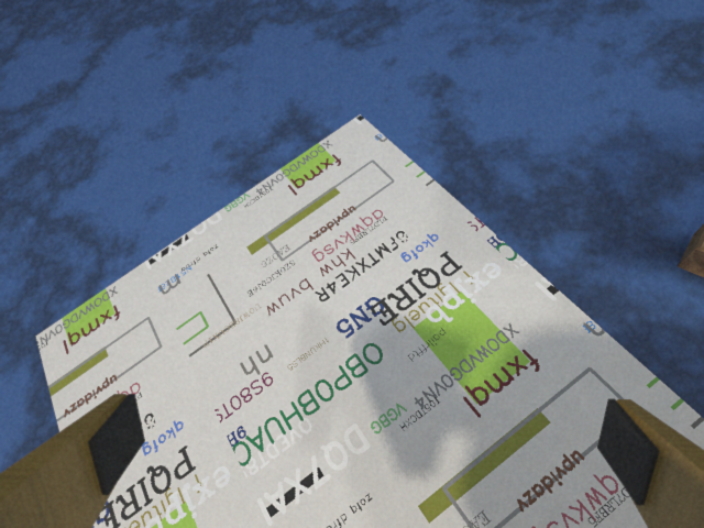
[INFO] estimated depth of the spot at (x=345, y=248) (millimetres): 203
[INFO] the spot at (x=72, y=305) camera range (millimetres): 225
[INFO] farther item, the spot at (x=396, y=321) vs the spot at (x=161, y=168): spot at (x=161, y=168)
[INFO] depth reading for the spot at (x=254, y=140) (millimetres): 252
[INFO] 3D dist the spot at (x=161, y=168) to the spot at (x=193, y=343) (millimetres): 121
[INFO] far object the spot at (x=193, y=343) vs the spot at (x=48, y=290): spot at (x=48, y=290)
